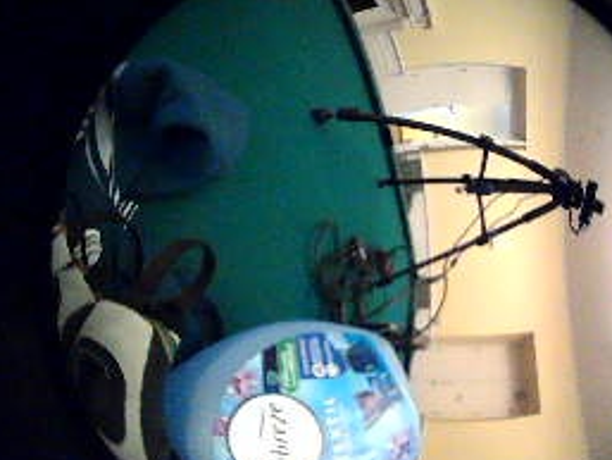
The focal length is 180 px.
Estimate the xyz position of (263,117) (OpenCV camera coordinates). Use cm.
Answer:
(-7.5, -18.2, 26.9)

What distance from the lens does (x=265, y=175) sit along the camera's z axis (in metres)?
0.27

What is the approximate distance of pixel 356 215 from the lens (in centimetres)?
50.7

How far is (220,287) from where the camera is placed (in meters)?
0.19

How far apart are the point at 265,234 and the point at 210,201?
3.45 inches

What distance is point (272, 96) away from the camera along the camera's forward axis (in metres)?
0.29

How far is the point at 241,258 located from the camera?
22.2 centimetres

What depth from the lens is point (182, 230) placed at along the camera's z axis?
17.0 cm

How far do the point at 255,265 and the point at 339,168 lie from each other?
0.34 meters

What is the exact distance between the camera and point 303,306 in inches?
11.57

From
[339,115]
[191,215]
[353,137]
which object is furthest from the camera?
[353,137]

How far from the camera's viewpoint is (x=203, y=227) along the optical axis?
0.19 m

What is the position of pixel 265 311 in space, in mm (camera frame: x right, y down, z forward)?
(-59, 109, 234)

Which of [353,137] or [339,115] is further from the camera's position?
[353,137]

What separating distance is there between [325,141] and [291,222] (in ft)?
0.79

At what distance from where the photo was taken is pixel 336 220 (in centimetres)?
41.9

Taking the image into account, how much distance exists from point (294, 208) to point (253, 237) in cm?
9.6

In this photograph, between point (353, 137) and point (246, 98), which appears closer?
point (246, 98)

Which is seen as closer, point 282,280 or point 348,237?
point 282,280

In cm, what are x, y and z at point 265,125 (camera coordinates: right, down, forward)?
(-7.0, -17.0, 27.3)

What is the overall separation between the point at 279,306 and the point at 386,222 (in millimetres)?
657

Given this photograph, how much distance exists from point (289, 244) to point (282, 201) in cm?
6.9

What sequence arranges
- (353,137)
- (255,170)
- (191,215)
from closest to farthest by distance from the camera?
(191,215) → (255,170) → (353,137)
